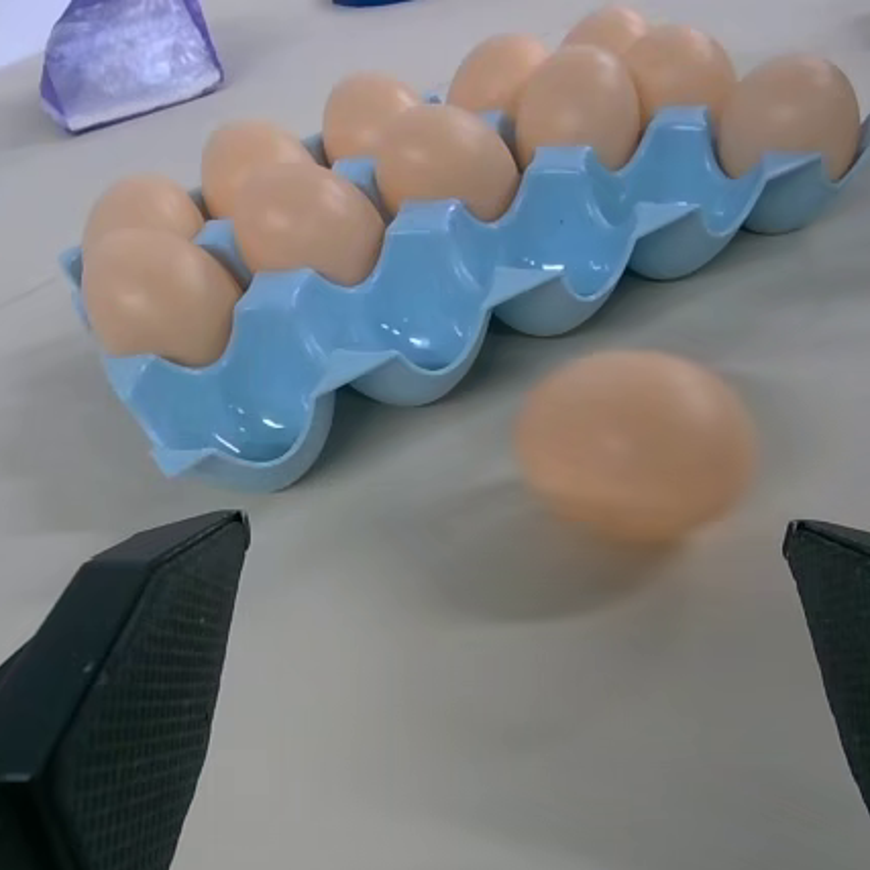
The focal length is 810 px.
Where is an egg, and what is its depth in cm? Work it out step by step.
Pixel: (157, 296)
Endpoints: (151, 352), (169, 233)
Size in the image = √((169 − 151)² + (352 − 233)²) = 120 px
True size ≈ 3.3 cm
Distance from the camera = focal length × true size ÷ size in the image = 810 × 3.3 ÷ 120 = 22.3 cm
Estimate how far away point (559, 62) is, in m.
0.250
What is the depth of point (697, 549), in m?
0.176
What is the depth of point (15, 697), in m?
0.062
